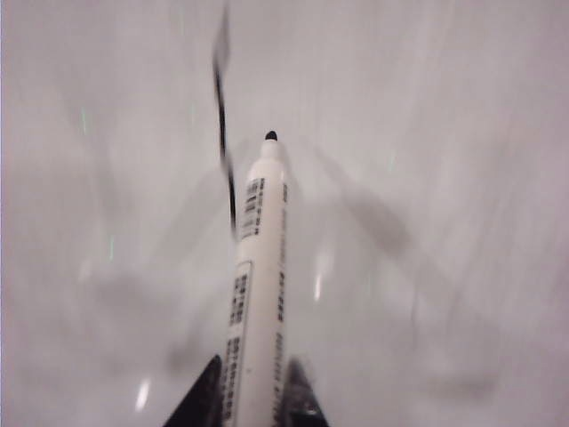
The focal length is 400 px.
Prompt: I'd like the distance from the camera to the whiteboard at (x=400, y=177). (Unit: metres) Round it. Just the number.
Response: 0.18

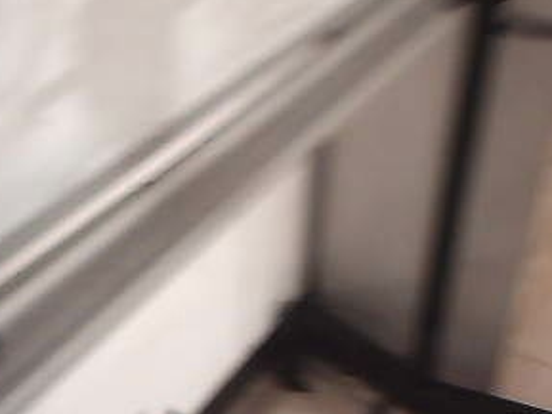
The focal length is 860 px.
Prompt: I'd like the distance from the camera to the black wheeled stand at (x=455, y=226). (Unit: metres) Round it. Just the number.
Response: 1.44

